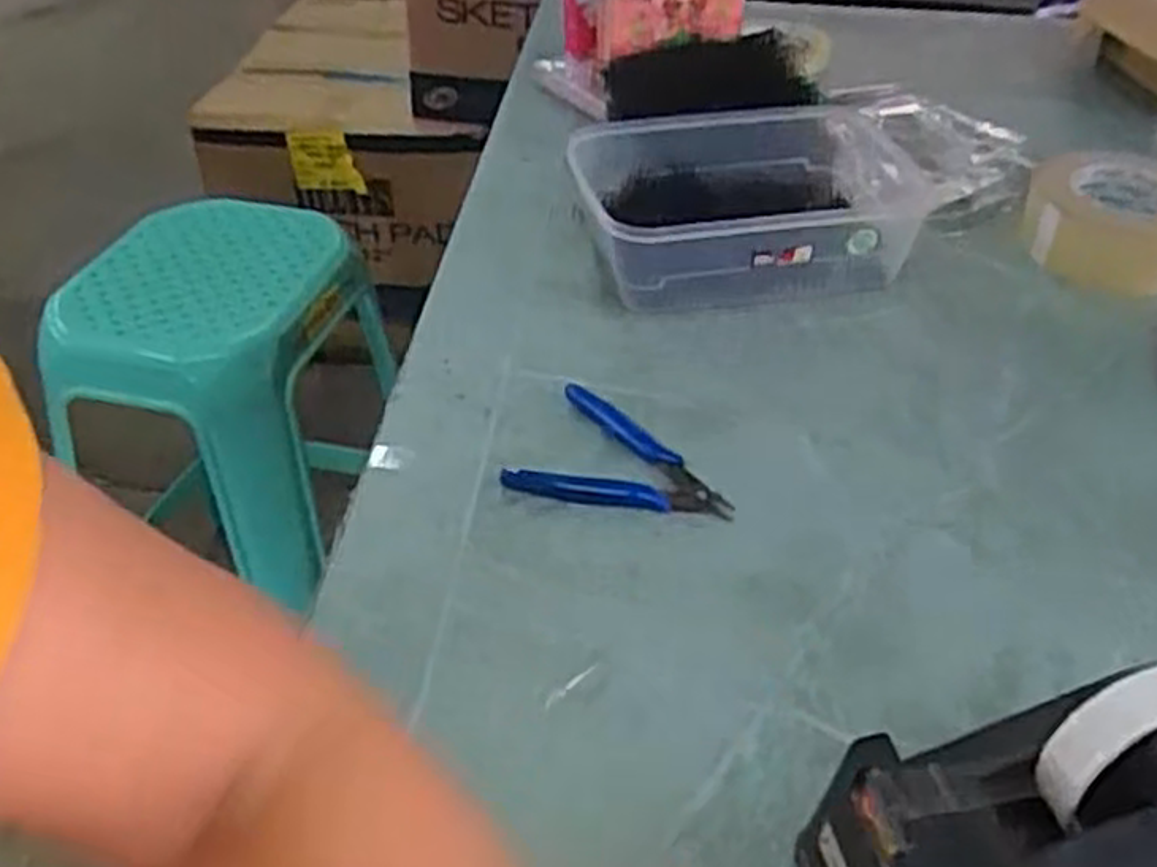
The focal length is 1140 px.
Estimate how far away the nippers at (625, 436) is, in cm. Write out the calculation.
Opposite edges: (563, 390), (730, 517)
Real size: about 11.6 cm
Apparent size = sqrt((730 - 563)^2 + (517 - 390)^2) = 210 px
Distance = focal length * real size / apparent size = 1140 * 11.6 / 210 = 63.0 cm
